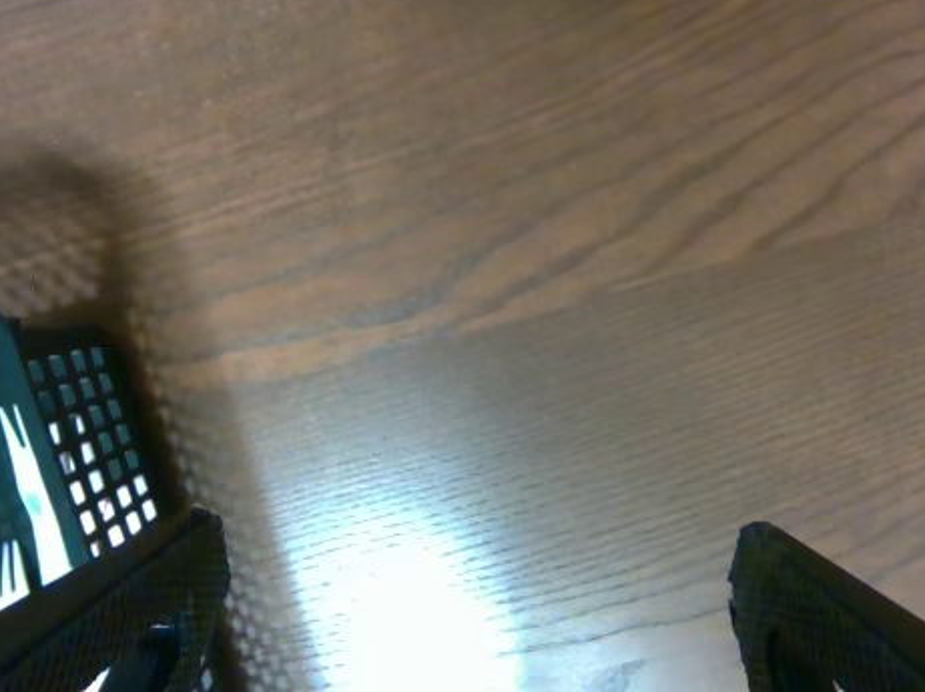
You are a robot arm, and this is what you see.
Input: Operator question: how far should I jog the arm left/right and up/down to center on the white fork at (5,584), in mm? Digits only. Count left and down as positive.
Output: 229, 173
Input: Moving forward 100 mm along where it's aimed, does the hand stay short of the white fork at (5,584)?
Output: Yes.
